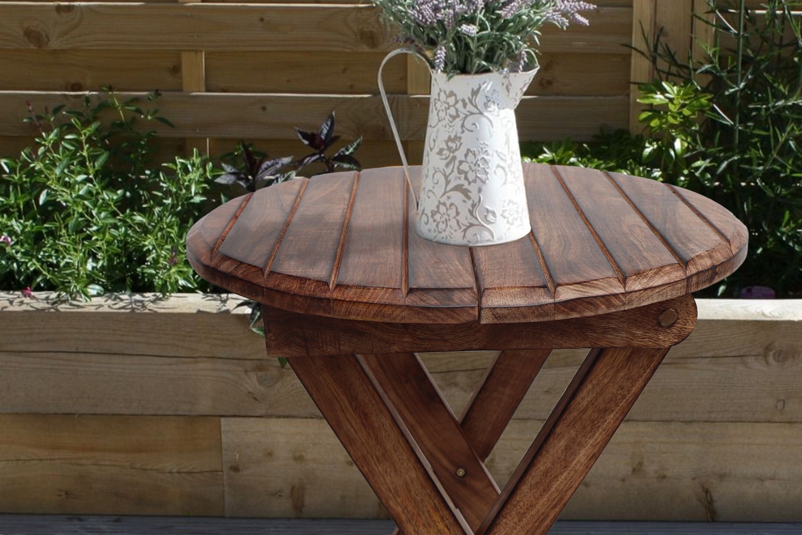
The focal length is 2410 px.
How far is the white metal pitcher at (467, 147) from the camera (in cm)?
221.9
